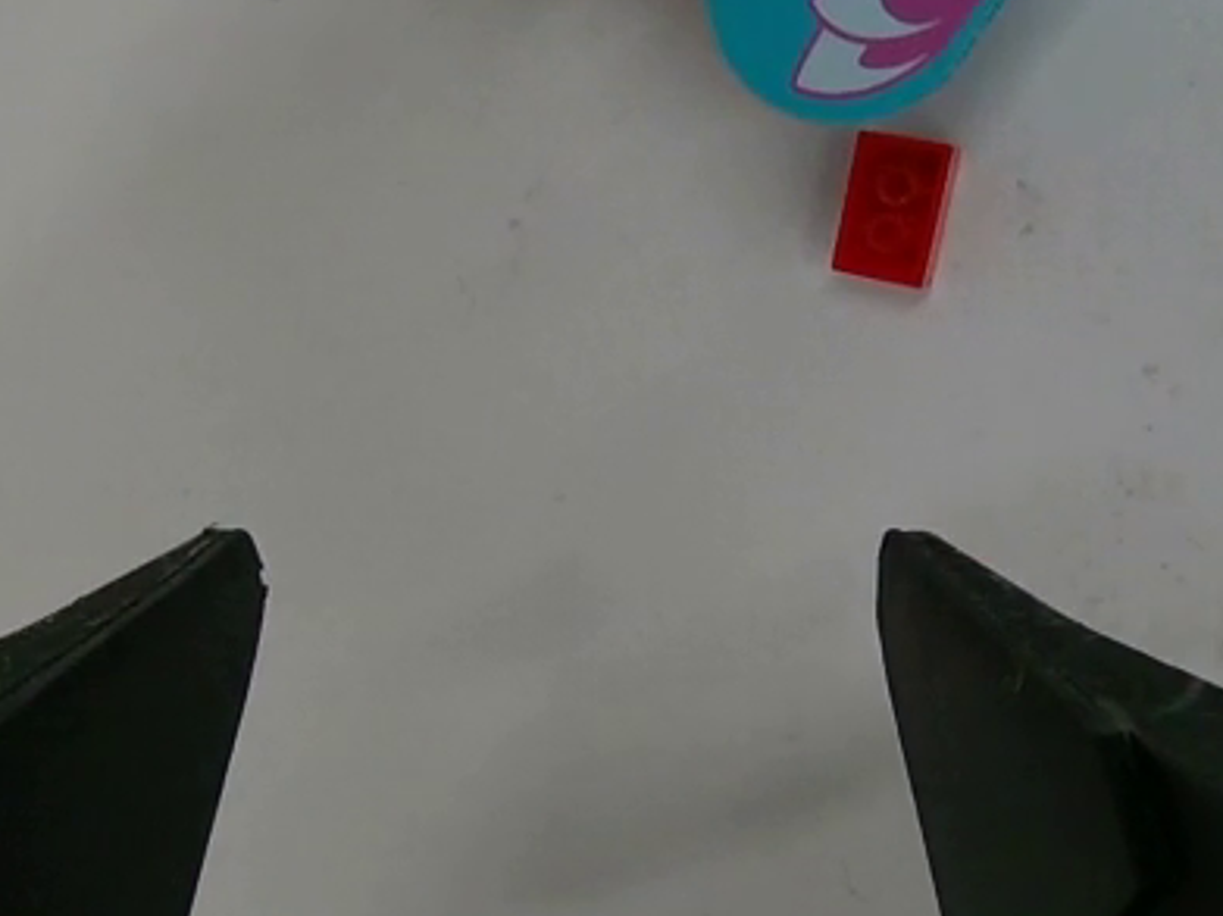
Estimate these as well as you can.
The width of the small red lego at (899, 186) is 17 mm.
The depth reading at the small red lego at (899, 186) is 203 mm.
